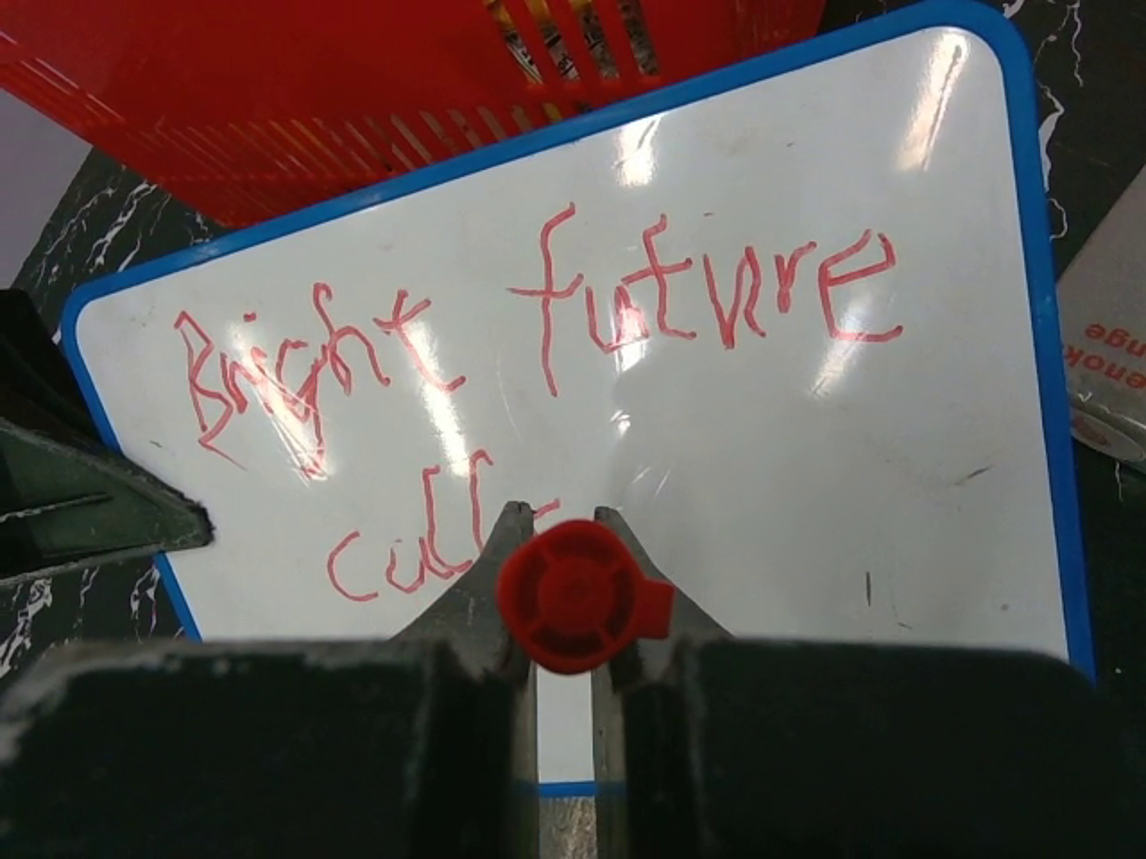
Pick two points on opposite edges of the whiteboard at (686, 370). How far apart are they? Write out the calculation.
Real size ≈ 30.4 cm
Endpoints: (105, 431), (1056, 332)
Apparent size = √((1056 - 105)² + (431 - 332)²) = 956 px
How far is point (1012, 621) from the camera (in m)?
0.19
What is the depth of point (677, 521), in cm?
20.9
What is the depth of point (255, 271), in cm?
22.5
